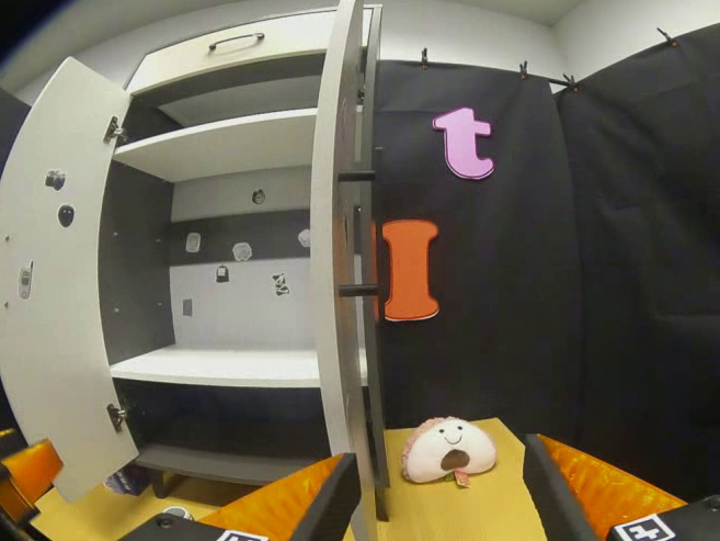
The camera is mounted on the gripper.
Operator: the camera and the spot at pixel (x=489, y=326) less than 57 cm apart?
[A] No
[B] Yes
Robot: [A]
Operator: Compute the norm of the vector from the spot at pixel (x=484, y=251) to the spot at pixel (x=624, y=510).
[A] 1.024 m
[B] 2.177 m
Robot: [A]
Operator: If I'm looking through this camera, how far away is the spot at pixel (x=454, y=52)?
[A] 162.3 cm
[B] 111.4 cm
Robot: [B]
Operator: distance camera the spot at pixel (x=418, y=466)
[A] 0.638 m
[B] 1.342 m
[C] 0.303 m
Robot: [A]
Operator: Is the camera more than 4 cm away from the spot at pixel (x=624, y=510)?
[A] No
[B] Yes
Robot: [B]
